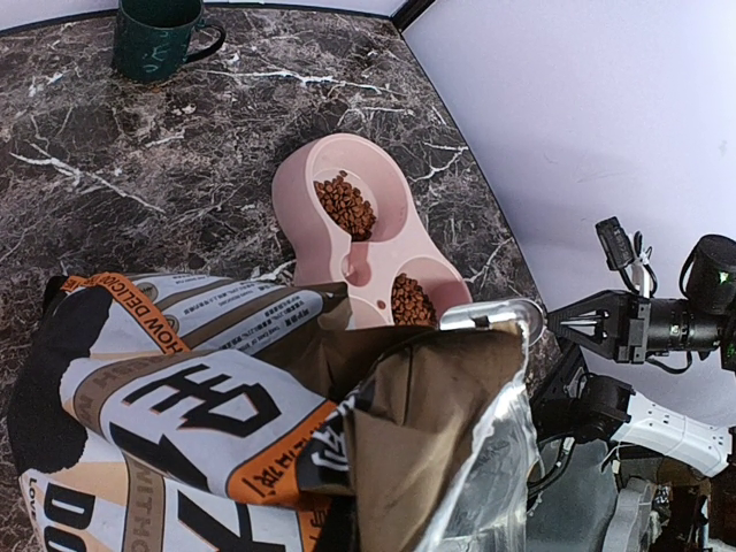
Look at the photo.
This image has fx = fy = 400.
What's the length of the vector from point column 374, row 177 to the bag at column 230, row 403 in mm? 392
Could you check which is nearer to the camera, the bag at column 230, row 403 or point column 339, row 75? bag at column 230, row 403
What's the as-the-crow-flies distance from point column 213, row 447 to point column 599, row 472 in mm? 861
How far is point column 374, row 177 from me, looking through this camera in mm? 457
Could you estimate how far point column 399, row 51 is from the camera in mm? 624
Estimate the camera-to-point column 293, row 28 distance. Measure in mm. 495
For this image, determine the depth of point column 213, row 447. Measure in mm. 85
